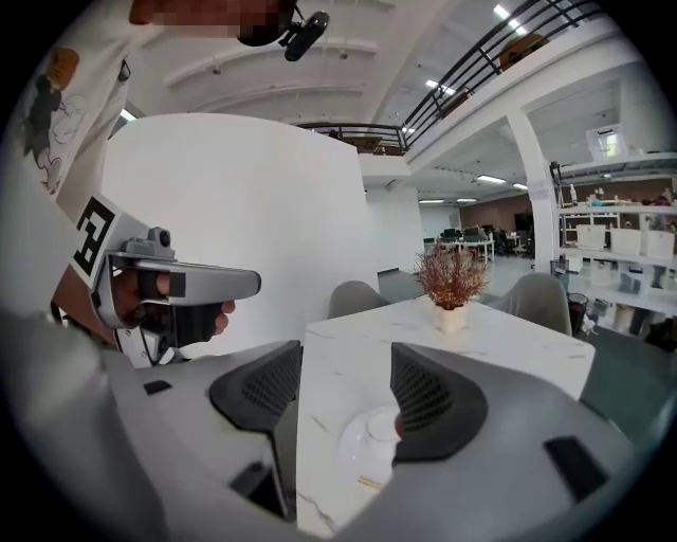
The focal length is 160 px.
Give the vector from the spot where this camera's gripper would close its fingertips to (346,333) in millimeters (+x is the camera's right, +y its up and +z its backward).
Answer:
(21, -176, -424)

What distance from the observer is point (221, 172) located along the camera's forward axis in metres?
0.900

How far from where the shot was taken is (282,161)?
1130 mm

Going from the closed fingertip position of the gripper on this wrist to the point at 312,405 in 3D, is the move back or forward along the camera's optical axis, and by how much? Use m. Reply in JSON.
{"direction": "forward", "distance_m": 0.153}

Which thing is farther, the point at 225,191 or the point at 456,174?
the point at 456,174

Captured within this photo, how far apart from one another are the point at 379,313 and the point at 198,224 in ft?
4.104

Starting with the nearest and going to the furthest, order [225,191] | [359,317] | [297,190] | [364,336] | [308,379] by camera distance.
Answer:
[308,379] → [364,336] → [359,317] → [225,191] → [297,190]

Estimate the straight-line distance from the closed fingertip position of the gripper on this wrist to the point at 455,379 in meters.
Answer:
0.080

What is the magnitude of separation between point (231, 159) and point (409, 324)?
1.558 m

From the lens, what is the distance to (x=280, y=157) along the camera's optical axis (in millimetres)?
1121

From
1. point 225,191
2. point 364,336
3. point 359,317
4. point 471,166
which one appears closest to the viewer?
point 364,336

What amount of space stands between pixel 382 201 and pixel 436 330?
4.660m

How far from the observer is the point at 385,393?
0.888ft

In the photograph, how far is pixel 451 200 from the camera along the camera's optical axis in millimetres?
4685

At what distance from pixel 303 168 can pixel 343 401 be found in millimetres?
1507

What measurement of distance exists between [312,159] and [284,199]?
0.497 metres

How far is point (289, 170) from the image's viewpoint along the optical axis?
3.789 feet

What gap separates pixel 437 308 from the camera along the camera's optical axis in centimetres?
44.1

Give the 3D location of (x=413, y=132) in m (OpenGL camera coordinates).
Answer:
(1.664, 3.196, -2.887)

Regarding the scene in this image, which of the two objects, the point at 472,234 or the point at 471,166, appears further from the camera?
the point at 472,234

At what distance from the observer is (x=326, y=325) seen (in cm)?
61.5

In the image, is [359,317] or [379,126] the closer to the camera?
[359,317]

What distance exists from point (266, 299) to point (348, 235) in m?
0.869

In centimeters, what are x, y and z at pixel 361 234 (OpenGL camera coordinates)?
(17.9, 32.3, -148.8)

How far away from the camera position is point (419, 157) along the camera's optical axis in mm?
2785

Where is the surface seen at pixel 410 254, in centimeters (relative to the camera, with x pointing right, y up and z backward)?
(213.7, 42.8, -471.9)

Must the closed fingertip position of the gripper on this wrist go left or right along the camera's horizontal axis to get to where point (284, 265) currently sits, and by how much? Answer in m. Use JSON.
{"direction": "left", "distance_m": 0.424}
